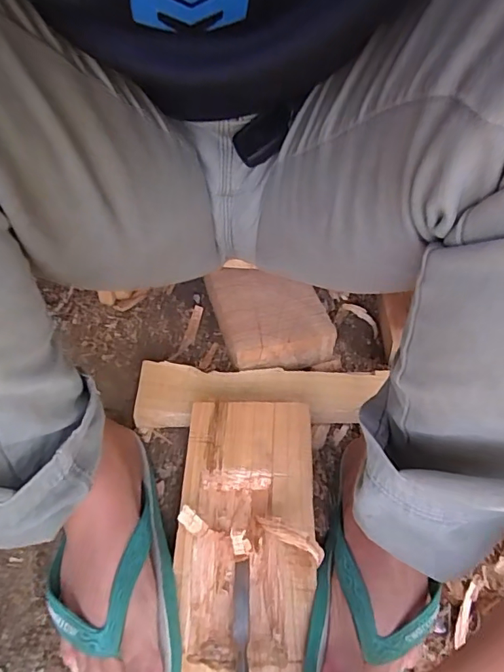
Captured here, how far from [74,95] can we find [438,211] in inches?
6.81

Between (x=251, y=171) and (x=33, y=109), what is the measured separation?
7.82 inches

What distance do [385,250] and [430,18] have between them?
0.331ft

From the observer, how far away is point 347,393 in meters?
0.520

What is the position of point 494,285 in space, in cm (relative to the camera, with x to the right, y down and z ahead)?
(7.8, -1.6, 15.5)

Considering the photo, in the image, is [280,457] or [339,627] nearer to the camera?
[339,627]

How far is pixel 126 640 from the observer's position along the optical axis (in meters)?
0.347

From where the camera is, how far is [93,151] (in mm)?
244

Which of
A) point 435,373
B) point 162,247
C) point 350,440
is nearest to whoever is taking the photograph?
point 435,373

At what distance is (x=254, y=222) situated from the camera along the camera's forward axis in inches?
15.45

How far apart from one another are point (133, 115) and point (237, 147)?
9.4 cm

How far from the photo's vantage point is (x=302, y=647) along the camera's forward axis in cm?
36.9

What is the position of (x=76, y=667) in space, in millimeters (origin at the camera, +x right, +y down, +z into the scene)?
(-136, 258, 376)

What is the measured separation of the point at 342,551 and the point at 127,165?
0.332m

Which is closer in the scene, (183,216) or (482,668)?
(482,668)

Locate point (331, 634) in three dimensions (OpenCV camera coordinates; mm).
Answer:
(59, 221, 358)

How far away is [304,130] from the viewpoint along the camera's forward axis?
0.959ft

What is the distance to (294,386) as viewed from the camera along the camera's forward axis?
1.743 ft

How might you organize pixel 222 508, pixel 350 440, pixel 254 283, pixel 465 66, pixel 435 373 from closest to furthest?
pixel 465 66, pixel 435 373, pixel 222 508, pixel 350 440, pixel 254 283

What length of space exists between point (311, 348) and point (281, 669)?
0.310 metres

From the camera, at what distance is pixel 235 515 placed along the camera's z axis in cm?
43.9

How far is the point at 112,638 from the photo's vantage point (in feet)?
1.151

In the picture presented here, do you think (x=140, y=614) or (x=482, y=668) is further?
(x=140, y=614)
